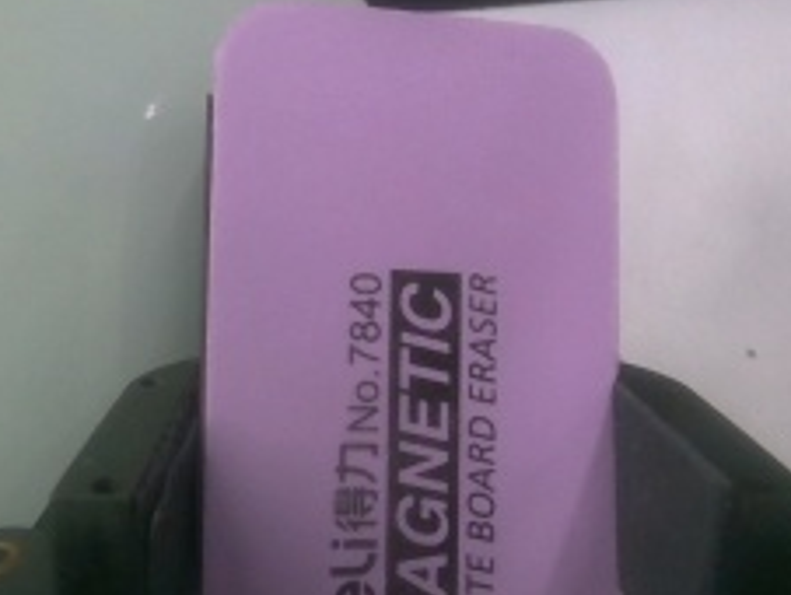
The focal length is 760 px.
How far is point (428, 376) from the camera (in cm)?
8.3
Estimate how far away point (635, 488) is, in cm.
8.2
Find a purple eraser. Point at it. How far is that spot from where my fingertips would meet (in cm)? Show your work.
Where the fingertips would meet: pixel (390, 421), depth: about 11.4 cm
Purple eraser: pixel (411, 593), depth: about 7.9 cm
Forward = object depth - fingertip depth = 7.9 - 11.4 = -3.5 cm
Right of the fingertips: about -0.1 cm
Down from the fingertips: about 1.6 cm
Total distance = sqrt(forward^2 + right^2 + down^2) = sqrt((-3.5)^2 + (-0.1)^2 + 1.6^2) = 3.8 cm
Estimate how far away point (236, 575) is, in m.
0.079
